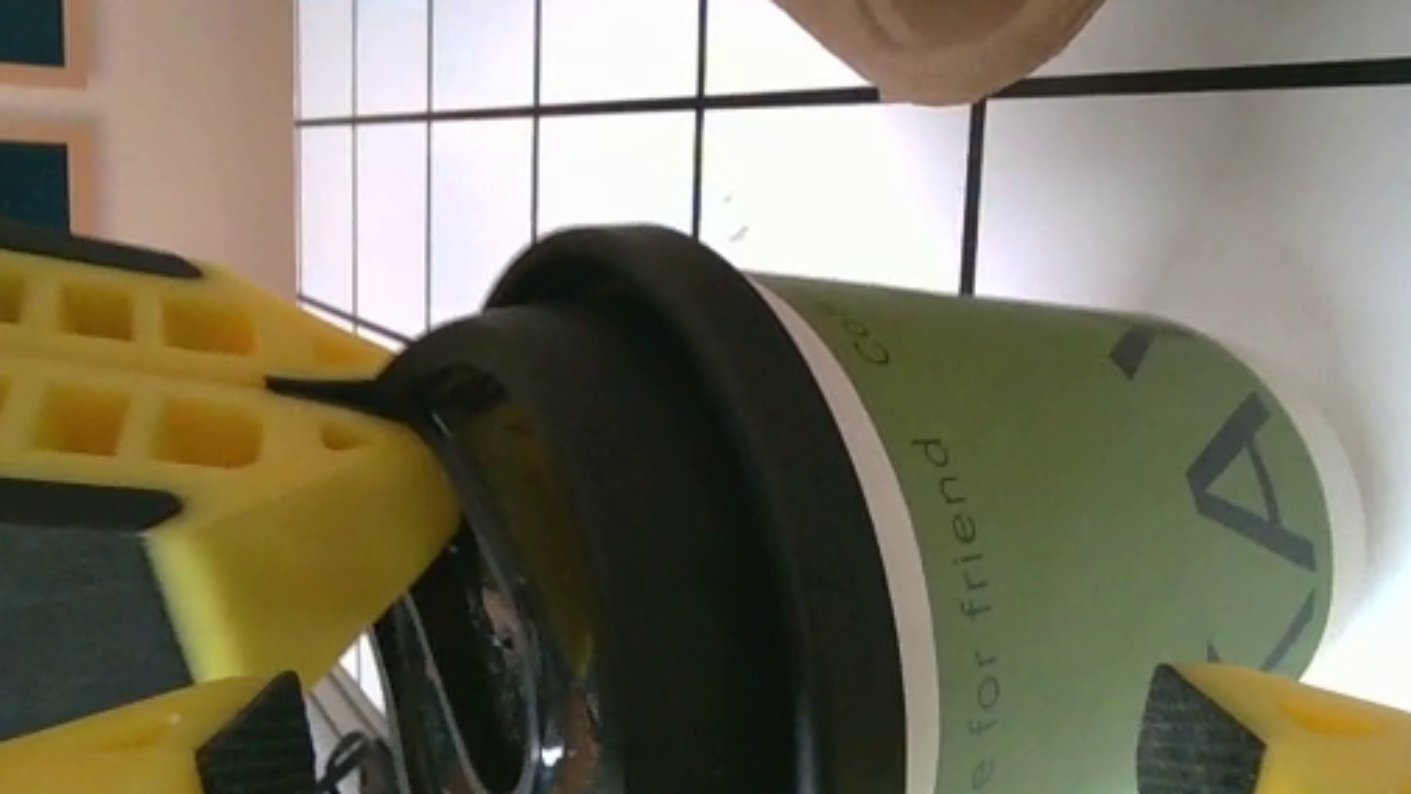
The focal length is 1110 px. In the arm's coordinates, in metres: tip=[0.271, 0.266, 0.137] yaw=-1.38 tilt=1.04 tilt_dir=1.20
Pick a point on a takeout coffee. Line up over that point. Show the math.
Takeout coffee: pixel (1035, 510)
Going straight down, the gripper lands at: (722, 729)
Offset right in the picture ≈ 0.002 m
Offset up in the picture ≈ 0.015 m
Picture right, in the arm's axes = (cos(yaw), sin(yaw)) = (cos(-1.38), sin(-1.38)) = (0.190, -0.982)
Picture up, in the arm's axes = (-sin(yaw), cos(yaw)) = (0.982, 0.190)
Move = offset right * picture right + offset up * picture up = 0.002 * (0.190, -0.982) + 0.015 * (0.982, 0.190) = (0.015, 0.001) m
Target = tip + move = (0.271, 0.266) + (0.015, 0.001) = (0.286, 0.267) m
Length of the move = sqrt(0.015^2 + 0.001^2) = 0.015 m
Lined up before the move (within 0.02 m)? 0.015 < 0.02, so yes
